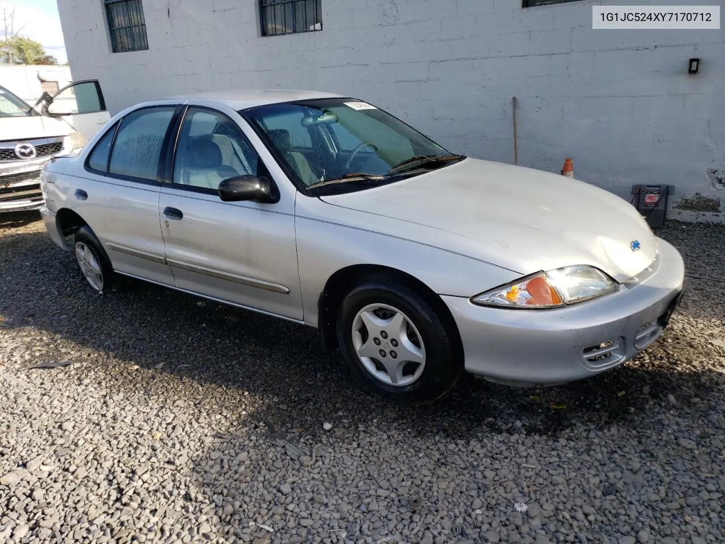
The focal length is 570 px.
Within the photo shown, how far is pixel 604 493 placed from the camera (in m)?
2.40

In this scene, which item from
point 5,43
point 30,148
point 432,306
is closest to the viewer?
point 432,306

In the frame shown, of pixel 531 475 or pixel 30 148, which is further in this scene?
pixel 30 148

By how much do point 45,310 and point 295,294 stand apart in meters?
2.59

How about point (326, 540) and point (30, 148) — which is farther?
point (30, 148)

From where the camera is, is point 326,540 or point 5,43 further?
point 5,43

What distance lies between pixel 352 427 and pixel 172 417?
986 mm

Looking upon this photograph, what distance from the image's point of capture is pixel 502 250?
262 cm

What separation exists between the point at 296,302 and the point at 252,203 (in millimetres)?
624

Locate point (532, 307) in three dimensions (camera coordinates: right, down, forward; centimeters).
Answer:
(75, 16, 253)

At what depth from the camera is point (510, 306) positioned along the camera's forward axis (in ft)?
8.36

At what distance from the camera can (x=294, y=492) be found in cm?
252

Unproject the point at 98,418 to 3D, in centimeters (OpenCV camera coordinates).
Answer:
(-144, 80, 313)

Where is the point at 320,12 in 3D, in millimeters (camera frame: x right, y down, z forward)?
(-583, -3636, 8031)

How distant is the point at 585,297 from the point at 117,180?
3253 millimetres

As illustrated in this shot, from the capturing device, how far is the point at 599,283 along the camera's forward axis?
8.69 feet

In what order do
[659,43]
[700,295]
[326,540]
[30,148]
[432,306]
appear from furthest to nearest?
[30,148] → [659,43] → [700,295] → [432,306] → [326,540]

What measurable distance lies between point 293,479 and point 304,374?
92 cm

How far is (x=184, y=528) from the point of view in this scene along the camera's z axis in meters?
2.34

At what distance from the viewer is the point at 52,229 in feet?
16.1

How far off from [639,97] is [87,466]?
6.09 m

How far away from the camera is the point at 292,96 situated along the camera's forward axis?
399cm

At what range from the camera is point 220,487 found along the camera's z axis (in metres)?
2.57
